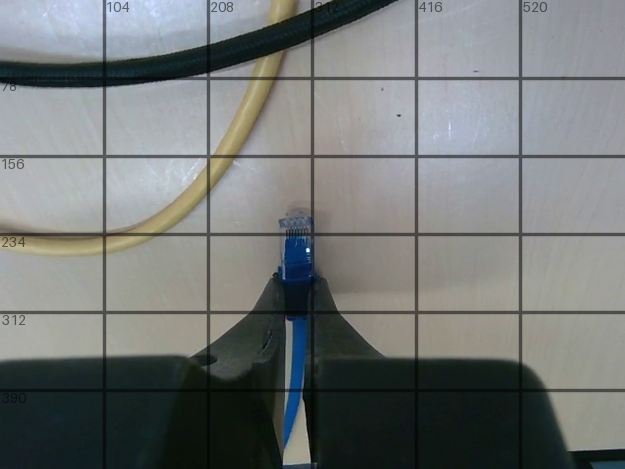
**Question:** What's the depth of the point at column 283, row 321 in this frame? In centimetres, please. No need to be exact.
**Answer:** 10

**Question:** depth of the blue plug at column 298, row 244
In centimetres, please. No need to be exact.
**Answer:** 14

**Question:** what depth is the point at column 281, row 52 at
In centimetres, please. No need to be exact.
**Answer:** 11

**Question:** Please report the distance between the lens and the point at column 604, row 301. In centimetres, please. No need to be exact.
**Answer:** 16

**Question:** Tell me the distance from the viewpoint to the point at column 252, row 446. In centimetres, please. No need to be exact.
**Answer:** 6

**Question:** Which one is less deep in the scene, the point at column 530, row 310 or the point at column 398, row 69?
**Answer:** point at column 398, row 69

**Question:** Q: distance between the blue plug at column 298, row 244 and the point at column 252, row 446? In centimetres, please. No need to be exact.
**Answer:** 8

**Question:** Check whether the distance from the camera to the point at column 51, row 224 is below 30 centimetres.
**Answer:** yes

